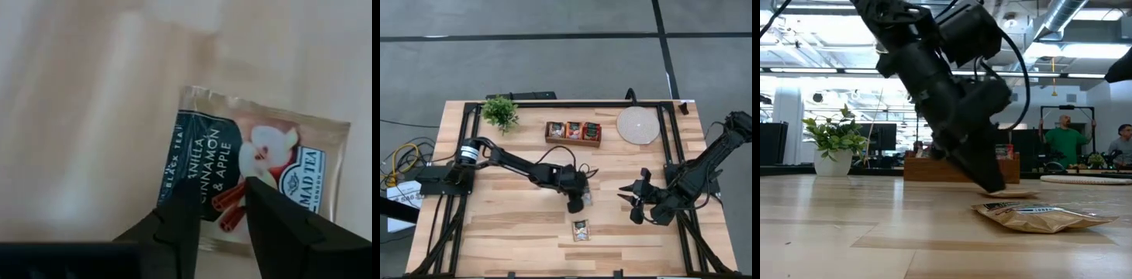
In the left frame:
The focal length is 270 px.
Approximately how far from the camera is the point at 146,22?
108mm

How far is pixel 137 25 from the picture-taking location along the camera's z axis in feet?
0.35

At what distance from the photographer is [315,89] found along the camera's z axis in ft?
0.36

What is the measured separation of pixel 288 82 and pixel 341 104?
1.00 inches

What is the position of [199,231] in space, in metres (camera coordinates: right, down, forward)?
(0.004, 0.029, 0.086)

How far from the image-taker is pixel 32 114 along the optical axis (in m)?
0.09

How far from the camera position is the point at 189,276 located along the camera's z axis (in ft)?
0.26

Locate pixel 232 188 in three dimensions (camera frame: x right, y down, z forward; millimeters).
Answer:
(17, 18, 95)

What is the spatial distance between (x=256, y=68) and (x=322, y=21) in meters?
0.04

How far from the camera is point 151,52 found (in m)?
0.11

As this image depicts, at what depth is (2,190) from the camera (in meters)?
0.09

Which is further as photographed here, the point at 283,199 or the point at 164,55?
the point at 164,55

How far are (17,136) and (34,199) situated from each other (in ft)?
0.07

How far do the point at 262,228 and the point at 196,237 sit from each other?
22 millimetres

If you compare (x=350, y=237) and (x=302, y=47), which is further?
(x=302, y=47)

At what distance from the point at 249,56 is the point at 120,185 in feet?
0.24

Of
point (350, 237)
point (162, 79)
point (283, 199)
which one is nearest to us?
point (350, 237)

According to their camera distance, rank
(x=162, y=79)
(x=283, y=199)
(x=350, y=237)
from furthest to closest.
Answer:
(x=162, y=79), (x=283, y=199), (x=350, y=237)

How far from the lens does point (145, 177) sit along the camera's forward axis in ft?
0.30

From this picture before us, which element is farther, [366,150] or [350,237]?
[366,150]

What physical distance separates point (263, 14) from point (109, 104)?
7.6 cm

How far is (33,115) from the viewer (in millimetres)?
94

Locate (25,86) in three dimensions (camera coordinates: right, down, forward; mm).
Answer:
(-56, -19, 98)
